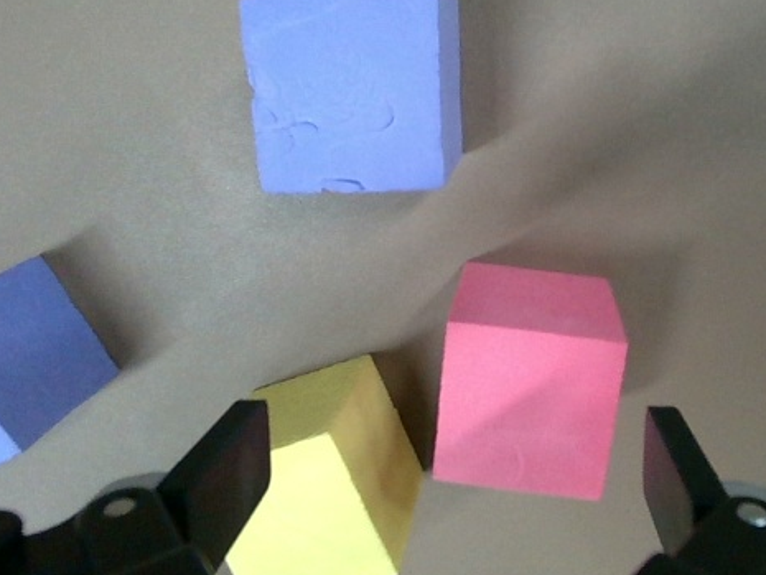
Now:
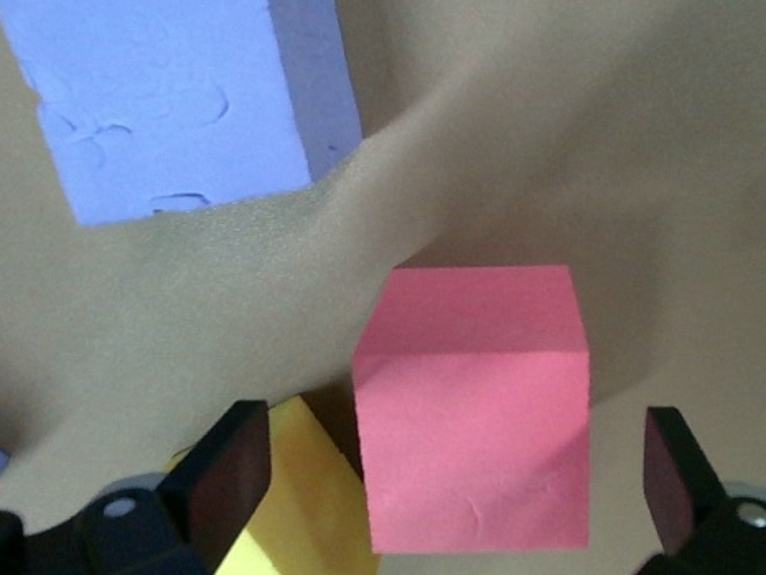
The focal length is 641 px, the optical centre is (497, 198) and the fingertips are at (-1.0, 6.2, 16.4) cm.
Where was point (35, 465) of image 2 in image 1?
[139, 379]
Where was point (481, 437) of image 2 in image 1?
[534, 399]
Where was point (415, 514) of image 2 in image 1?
[472, 452]
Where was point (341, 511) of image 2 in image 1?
[393, 453]
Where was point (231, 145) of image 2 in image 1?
[390, 149]
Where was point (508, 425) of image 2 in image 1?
[556, 393]
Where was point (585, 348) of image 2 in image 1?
[625, 341]
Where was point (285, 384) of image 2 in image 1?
[360, 343]
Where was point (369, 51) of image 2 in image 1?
[479, 87]
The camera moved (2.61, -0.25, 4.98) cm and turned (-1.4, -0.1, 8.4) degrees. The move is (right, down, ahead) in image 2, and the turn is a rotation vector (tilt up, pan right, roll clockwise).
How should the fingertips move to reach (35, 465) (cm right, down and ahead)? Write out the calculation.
Match in image 1: (139, 379)
Lens distortion: small
Corrected for the turn = (139, 379) rotated by (1.4, 0.1, -8.4) degrees = (172, 412)
Shift in x = 172 - 35 = 137 px
Pixels from centre = 172 - 497 = -325 px
Depth = (focal length * move right - pixels from centre * move ahead) / shift = (641 * 2.61 - (-325) * 4.98) / 137 = (1673.01 - (-1618.5)) / 137 = 3291.51 / 137 = 24.0 cm
Right of the camera ~ -17.5 cm
Down from the camera ~ 10.1 cm
Offset = (right, down, depth) - fingertips = (-17.5, 10.1, 24.0) - (-1.0, 6.2, 16.4) = (-16.5, 3.9, 7.6) cm
If I closed now, would that point be between the fingertips? no
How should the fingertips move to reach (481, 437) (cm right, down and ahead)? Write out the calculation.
Match in image 1: (534, 399)
Lens distortion: small
Corrected for the turn = (534, 399) rotated by (1.4, 0.1, -8.4) degrees = (562, 374)
Shift in x = 562 - 481 = 81 px
Pixels from centre = 562 - 497 = 65 px
Depth = (focal length * move right - pixels from centre * move ahead) / shift = (641 * 2.61 - 65 * 4.98) / 81 = (1673.01 - 323.7) / 81 = 1349.31 / 81 = 16.7 cm
Right of the camera = (x - centre x) * depth / focal length = (481 - 497) * 16.7 / 641 = -0.4 cm
Down from the camera = (y - centre y) * depth / focal length = (437 - 198) * 16.7 / 641 = 6.2 cm
Offset = (right, down, depth) - fingertips = (-0.4, 6.2, 16.7) - (-1.0, 6.2, 16.4) = (0.6, 0.0, 0.3) cm
If I closed now, would that point be between the fingertips? yes
